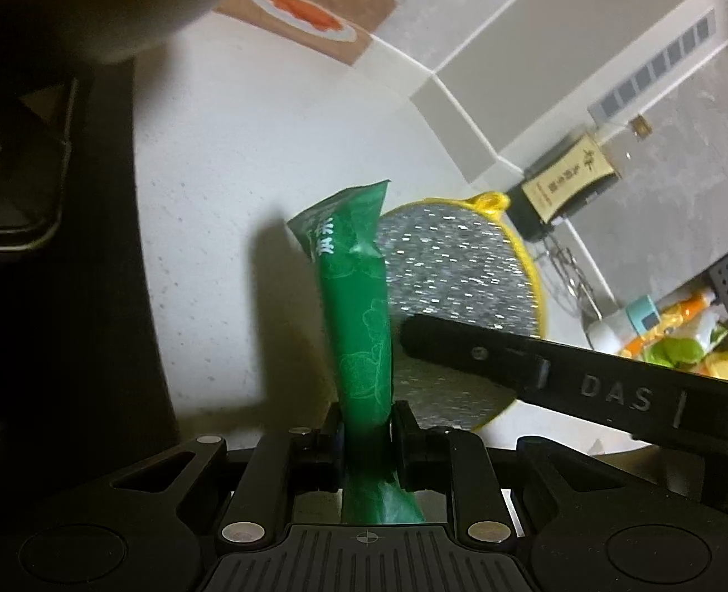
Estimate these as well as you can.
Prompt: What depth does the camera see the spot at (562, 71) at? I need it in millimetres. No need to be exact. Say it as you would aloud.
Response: Four hundred seventy millimetres.

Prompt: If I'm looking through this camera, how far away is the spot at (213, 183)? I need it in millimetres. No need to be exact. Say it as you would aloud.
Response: Two hundred fifty-two millimetres.

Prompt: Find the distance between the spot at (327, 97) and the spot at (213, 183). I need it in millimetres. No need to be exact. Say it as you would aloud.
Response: Two hundred thirty-eight millimetres.

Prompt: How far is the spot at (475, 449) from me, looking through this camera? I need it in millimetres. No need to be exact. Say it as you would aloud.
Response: Ninety millimetres.

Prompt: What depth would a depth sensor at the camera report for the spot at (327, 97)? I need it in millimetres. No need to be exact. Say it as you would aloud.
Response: Four hundred thirty millimetres.

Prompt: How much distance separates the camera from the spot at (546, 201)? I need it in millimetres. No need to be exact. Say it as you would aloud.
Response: Five hundred seventy-two millimetres.

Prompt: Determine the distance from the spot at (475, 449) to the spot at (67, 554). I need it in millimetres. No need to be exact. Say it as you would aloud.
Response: Eighty-seven millimetres.

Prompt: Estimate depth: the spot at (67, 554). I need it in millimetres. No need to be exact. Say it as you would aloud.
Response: Forty-four millimetres.

